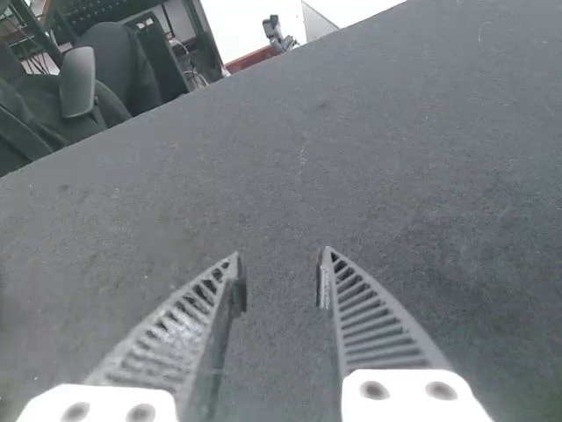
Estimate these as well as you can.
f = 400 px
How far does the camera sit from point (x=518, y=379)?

The z-distance from the camera to point (x=518, y=379) is 19 centimetres.

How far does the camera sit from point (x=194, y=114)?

The z-distance from the camera to point (x=194, y=114) is 38 centimetres.

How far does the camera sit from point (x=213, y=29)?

The z-distance from the camera to point (x=213, y=29) is 128 centimetres.

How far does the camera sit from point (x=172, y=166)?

The z-distance from the camera to point (x=172, y=166) is 34 centimetres.

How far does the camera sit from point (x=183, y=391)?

The z-distance from the camera to point (x=183, y=391) is 8 centimetres.

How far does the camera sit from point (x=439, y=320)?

The z-distance from the camera to point (x=439, y=320) is 21 centimetres.

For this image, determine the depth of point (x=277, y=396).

Point (x=277, y=396) is at a depth of 21 centimetres.

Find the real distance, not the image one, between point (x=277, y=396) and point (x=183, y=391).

Between point (x=277, y=396) and point (x=183, y=391), the distance is 14 centimetres.

